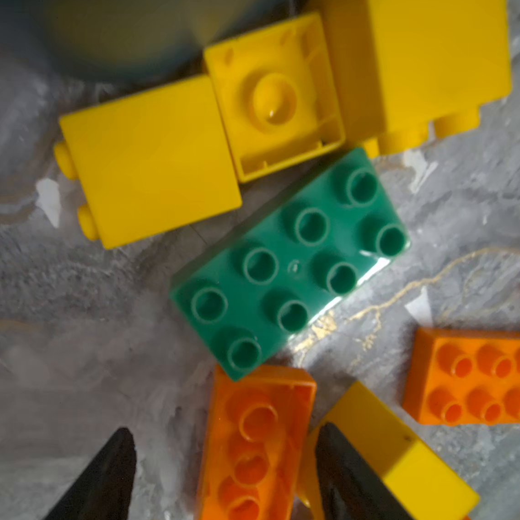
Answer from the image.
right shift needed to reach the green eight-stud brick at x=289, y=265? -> yes
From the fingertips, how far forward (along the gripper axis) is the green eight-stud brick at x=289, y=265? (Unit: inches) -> 0.6 in.
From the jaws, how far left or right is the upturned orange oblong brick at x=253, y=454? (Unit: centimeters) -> Around 1.0 cm right.
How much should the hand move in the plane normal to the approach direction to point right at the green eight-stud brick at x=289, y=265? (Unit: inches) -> Shift 0.7 in right and 2.0 in up.
